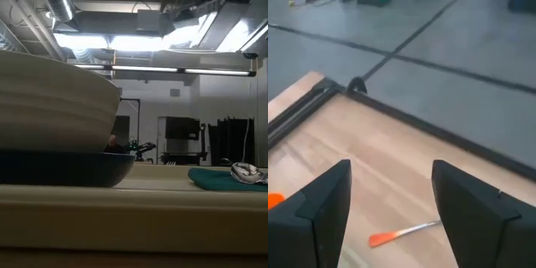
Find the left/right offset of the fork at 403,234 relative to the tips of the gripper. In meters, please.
Right: 0.047 meters
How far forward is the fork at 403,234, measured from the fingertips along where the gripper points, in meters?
About 0.248 meters
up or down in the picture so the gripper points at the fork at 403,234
Down
